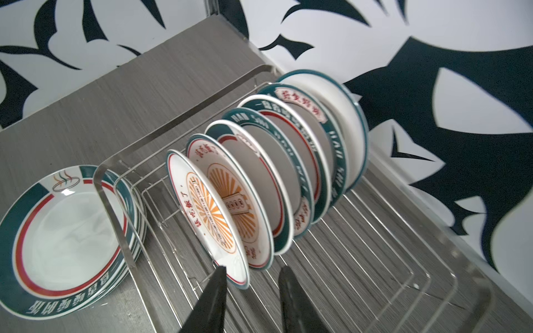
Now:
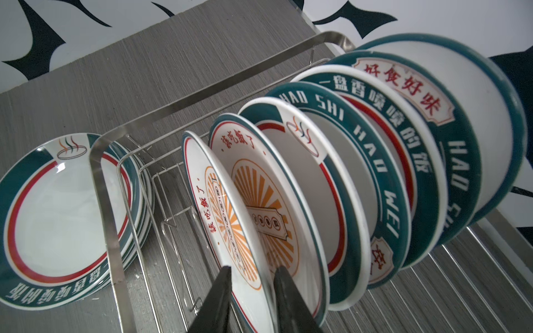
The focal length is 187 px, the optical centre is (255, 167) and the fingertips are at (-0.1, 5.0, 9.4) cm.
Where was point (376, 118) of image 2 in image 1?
[289, 123]
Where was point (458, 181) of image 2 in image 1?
[338, 153]
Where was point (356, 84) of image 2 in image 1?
[274, 105]
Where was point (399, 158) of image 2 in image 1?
[304, 145]
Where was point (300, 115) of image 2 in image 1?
[241, 130]
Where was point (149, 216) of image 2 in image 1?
[144, 221]
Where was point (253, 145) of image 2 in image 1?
[217, 152]
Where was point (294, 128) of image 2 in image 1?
[241, 137]
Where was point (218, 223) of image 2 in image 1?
[201, 217]
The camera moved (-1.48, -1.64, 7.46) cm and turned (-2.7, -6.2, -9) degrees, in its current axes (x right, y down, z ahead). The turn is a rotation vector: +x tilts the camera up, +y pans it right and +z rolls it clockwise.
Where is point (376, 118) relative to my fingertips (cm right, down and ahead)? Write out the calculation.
Match in image 1: (289, 123)
Lens distortion: small
Corrected for the turn = (289, 123) rotated by (2.7, 6.2, 9) degrees = (318, 120)
Shift in x = 318 - 376 = -58 px
Pixels from centre = 318 - 255 = 63 px
Depth = (focal length * move right - pixels from centre * move ahead) / shift = (187 * (-1.48) - 63 * 7.46) / (-58) = (-276.76 - 469.98) / (-58) = -746.74 / (-58) = 12.9 cm
Right of the camera: about 8.4 cm
Down from the camera: about -3.2 cm
Offset = (right, down, depth) - fingertips = (8.4, -3.2, 12.9) - (-0.1, 5.0, 9.4) = (8.5, -8.2, 3.5) cm
Between the fingers? no
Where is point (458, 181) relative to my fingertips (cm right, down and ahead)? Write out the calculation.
Match in image 1: (338, 153)
Lens distortion: small
Corrected for the turn = (338, 153) rotated by (2.7, 6.2, 9) degrees = (366, 159)
Shift in x = 366 - 458 = -92 px
Pixels from centre = 366 - 255 = 111 px
Depth = (focal length * move right - pixels from centre * move ahead) / shift = (187 * (-1.48) - 111 * 7.46) / (-92) = (-276.76 - 828.06) / (-92) = -1104.82 / (-92) = 12.0 cm
Right of the camera = (x - centre x) * depth / focal length = (458 - 255) * 12.0 / 187 = 13.0 cm
Down from the camera = (y - centre y) * depth / focal length = (181 - 167) * 12.0 / 187 = 0.9 cm
Offset = (right, down, depth) - fingertips = (13.0, 0.9, 12.0) - (-0.1, 5.0, 9.4) = (13.1, -4.1, 2.6) cm
Between the fingers? no
